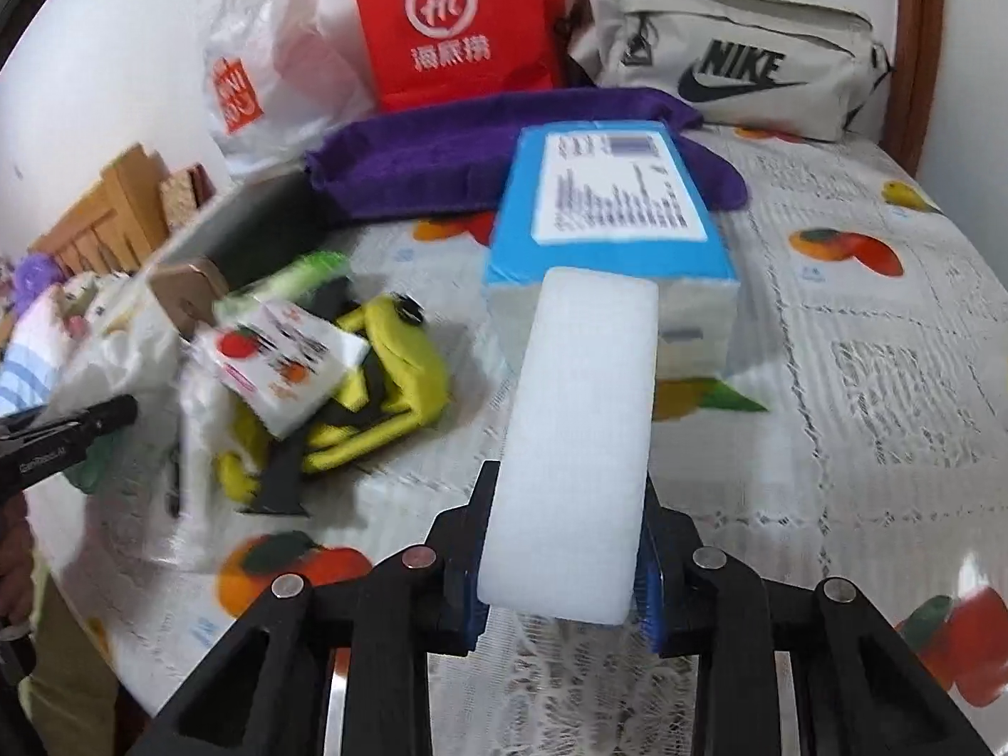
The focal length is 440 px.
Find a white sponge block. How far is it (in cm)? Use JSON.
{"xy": [564, 526], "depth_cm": 7.7}
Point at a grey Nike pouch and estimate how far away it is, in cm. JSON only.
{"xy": [751, 60], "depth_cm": 33.8}
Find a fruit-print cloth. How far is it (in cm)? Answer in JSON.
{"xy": [912, 458], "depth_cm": 13.7}
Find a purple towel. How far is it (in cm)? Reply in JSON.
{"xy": [438, 165], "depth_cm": 26.0}
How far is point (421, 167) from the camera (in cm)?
26.1
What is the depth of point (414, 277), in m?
0.243
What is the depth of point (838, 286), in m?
0.211
